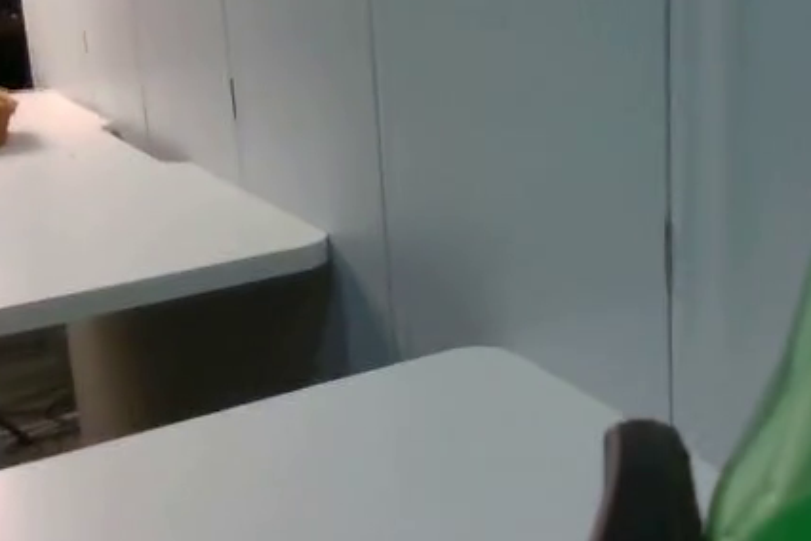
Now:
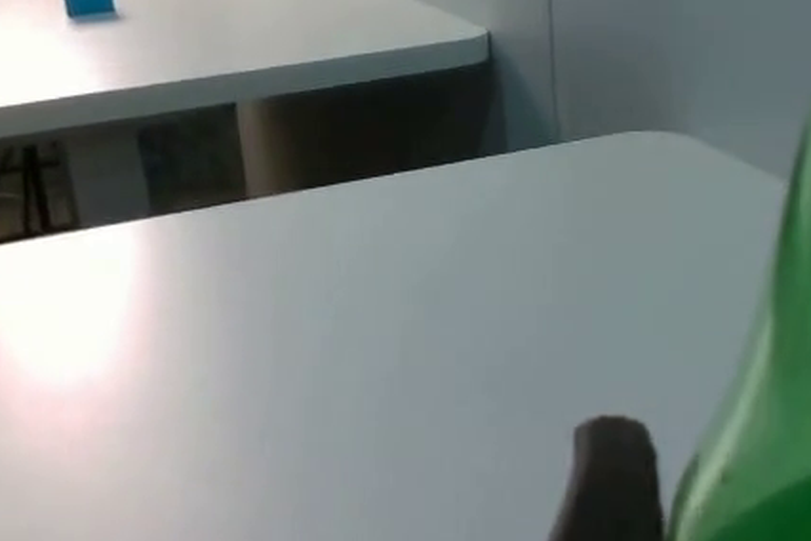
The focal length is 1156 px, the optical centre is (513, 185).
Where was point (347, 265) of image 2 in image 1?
[214, 511]
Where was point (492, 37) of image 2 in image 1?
[330, 240]
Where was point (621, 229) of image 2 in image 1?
[456, 457]
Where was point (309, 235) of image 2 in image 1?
[176, 479]
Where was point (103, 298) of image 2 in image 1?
out of view
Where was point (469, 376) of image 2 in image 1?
out of view
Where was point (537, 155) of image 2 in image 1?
[379, 377]
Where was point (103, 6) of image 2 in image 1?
out of view
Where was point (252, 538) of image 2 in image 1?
out of view
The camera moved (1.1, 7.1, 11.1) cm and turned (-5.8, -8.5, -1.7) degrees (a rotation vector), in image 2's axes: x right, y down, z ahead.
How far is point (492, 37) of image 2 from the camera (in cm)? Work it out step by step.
Match in image 1: (330, 240)
Lens distortion: small
With the camera's turn undone = (330, 240) rotated by (5.8, 8.5, 1.7) degrees = (503, 120)
Shift in y = 120 - 37 = 83 px
Pixels from centre = 120 - 185 = -65 px
Depth = (focal length * move down - pixels from centre * move ahead) / shift = (1156 * 7.1 - (-65) * 11.1) / 83 = (8207.6 - (-721.5)) / 83 = 8929.1 / 83 = 107.6 cm
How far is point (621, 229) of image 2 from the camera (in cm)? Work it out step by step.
Match in image 1: (456, 457)
Lens distortion: small
With the camera's turn undone = (456, 457) rotated by (5.8, 8.5, 1.7) degrees = (621, 337)
Shift in y = 337 - 229 = 108 px
Pixels from centre = 337 - 185 = 152 px
Depth = (focal length * move down - pixels from centre * move ahead) / shift = (1156 * 7.1 - 152 * 11.1) / 108 = (8207.6 - 1687.2) / 108 = 6520.4 / 108 = 60.4 cm
